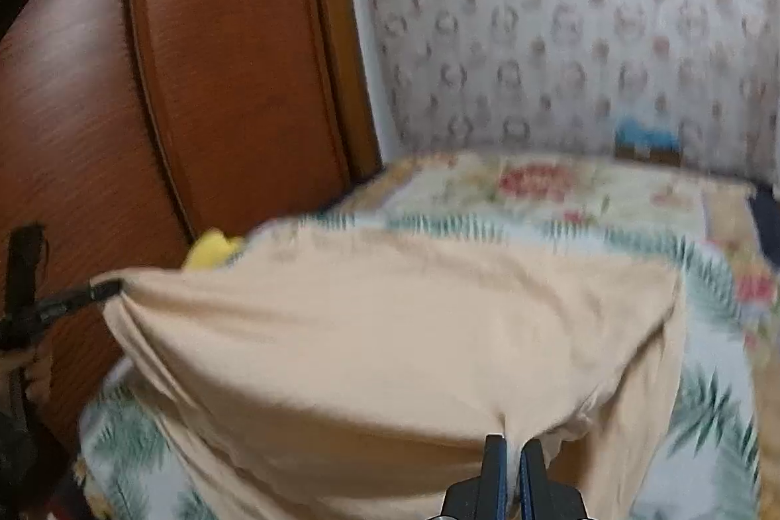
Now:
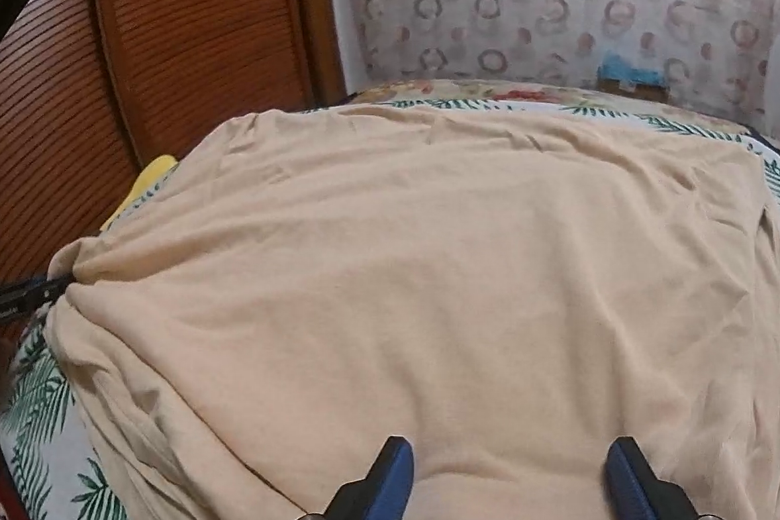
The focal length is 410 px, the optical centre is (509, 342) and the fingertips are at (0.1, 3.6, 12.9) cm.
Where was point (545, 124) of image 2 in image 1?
[507, 256]
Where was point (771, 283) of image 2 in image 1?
[645, 392]
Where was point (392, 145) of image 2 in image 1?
[397, 276]
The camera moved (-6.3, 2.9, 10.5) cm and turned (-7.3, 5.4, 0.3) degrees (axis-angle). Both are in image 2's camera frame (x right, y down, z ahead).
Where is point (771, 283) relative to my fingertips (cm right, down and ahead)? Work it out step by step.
In image 1: (645, 392)
Lens distortion: too large to triangulate
Depth ~ 17.0 cm
Right of the camera ~ 12.8 cm
Down from the camera ~ -2.9 cm
Offset = (right, down, depth) - fingertips = (12.8, -2.9, 17.0) - (0.1, 3.6, 12.9) = (12.7, -6.5, 4.1) cm
Would closing now pinch that exact spot? no
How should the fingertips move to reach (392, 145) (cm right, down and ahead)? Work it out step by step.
In image 1: (397, 276)
Lens distortion: too large to triangulate
Depth ~ 26.8 cm
Right of the camera ~ -8.6 cm
Down from the camera ~ -14.5 cm
Offset = (right, down, depth) - fingertips = (-8.6, -14.5, 26.8) - (0.1, 3.6, 12.9) = (-8.7, -18.1, 13.9) cm
Would closing now pinch that exact spot? no
